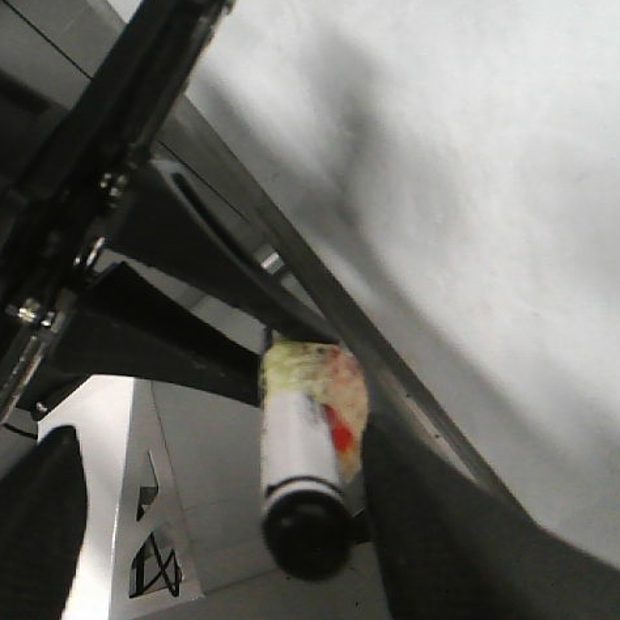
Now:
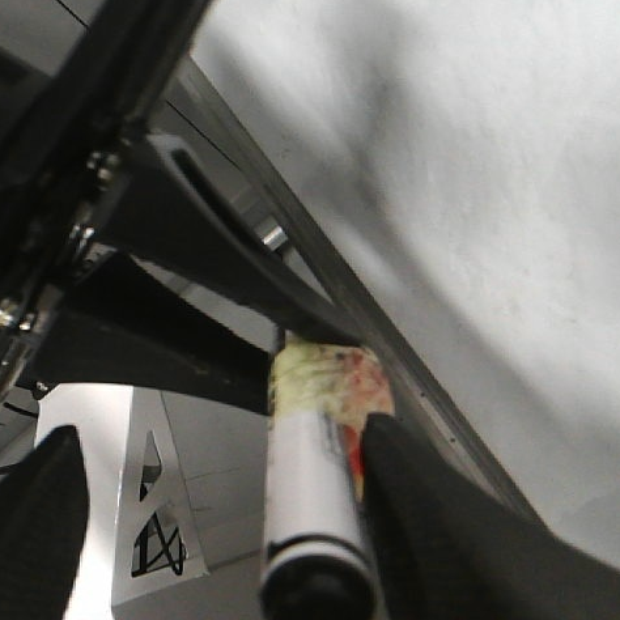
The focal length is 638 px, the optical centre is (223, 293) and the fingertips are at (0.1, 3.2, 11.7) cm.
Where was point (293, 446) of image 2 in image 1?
[283, 417]
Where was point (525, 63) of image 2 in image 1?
[480, 89]
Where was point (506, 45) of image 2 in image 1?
[464, 74]
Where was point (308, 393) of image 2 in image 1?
[293, 379]
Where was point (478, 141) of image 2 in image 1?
[444, 158]
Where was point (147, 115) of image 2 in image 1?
[149, 143]
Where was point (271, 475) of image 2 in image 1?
[266, 440]
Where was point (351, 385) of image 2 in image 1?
[330, 374]
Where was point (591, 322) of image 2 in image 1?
[552, 314]
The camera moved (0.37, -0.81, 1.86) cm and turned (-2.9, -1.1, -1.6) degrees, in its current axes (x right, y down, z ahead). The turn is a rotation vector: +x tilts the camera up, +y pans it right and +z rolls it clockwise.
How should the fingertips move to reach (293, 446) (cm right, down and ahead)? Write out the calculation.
Match in image 1: (283, 417)
Lens distortion: small
Without the rotation = (283, 417) rotated by (2.9, 1.1, 1.6) degrees = (292, 386)
Shift in y = 386 - 446 = -60 px
Pixels from centre = 386 - 293 = 93 px
Depth = (focal length * move down - pixels from centre * move ahead) / shift = (638 * (-0.81) - 93 * 1.86) / (-60) = (-516.78 - 172.98) / (-60) = -689.76 / (-60) = 11.5 cm
Right of the camera = (x - centre x) * depth / focal length = (293 - 223) * 11.5 / 638 = 1.3 cm
Down from the camera = (y - centre y) * depth / focal length = (446 - 293) * 11.5 / 638 = 2.8 cm
From the fingertips = (right, down, depth) - fingertips = (1.3, 2.8, 11.5) - (0.1, 3.2, 11.7) = (1.2, -0.4, -0.2) cm
Between the fingers? yes
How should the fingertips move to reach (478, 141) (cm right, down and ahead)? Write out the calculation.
Match in image 1: (444, 158)
Lens distortion: small, but the point shifts too little to triangulate reliably
Depth by eye ~ 18.7 cm
Right of the camera = (x - centre x) * depth / focal length = (478 - 223) * 18.7 / 638 = 7.5 cm
Down from the camera = (y - centre y) * depth / focal length = (141 - 293) * 18.7 / 638 = -4.5 cm
From the fingertips = (right, down, depth) - fingertips = (7.5, -4.5, 18.7) - (0.1, 3.2, 11.7) = (7.4, -7.7, 7.0) cm
Between the fingers? no
